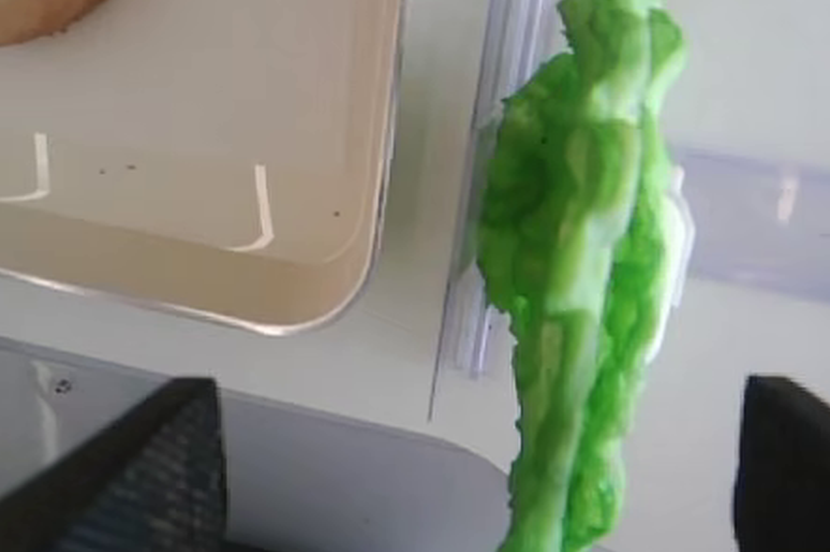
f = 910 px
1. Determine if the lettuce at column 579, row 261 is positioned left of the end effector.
no
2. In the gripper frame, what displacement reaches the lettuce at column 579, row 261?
right: 14 mm, up: 23 mm and forward: 7 mm
